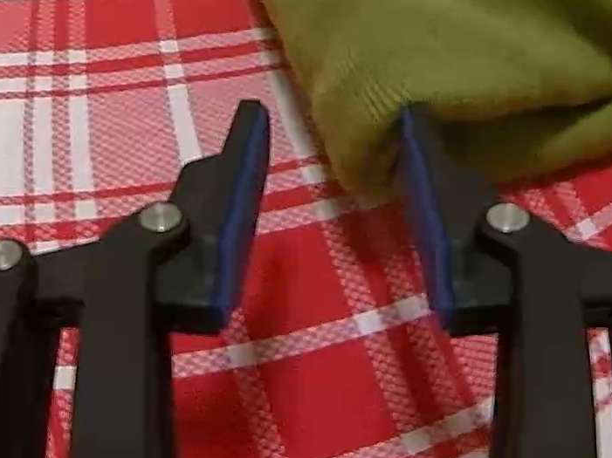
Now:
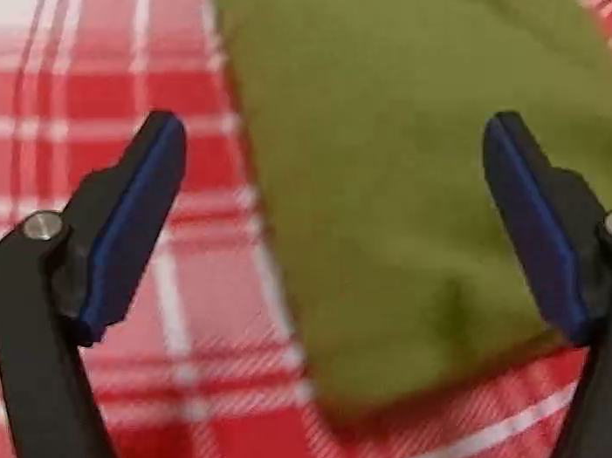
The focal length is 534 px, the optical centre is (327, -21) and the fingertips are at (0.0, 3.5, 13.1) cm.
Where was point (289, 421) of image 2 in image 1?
[312, 237]
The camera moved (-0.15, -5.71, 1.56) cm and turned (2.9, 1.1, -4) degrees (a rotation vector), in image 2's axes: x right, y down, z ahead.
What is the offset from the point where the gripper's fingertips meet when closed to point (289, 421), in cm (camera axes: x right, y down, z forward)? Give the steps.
Same point in image 1: (312, 237)
Lens distortion: too large to triangulate
Depth by eye ≈ 12.9 cm
Right of the camera ≈ -1.2 cm
Down from the camera ≈ 14.4 cm
Offset = (right, down, depth) − fingertips = (-1.2, 14.4, 12.9) − (0.0, 3.5, 13.1) = (-1.2, 10.9, -0.2) cm
Would the fingertips close on that exact spot? no
